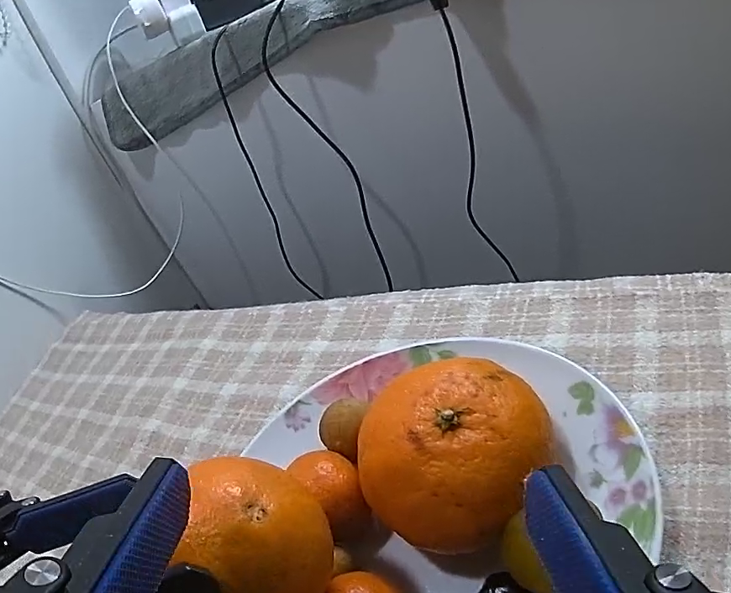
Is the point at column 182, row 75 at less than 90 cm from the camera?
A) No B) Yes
B
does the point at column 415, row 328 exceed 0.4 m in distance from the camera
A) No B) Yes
A
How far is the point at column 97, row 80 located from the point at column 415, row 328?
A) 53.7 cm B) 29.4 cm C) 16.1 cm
A
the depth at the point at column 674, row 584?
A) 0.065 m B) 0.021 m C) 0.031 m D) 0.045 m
A
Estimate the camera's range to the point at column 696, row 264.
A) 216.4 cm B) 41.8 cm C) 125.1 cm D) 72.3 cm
B
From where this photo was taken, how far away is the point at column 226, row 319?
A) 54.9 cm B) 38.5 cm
B
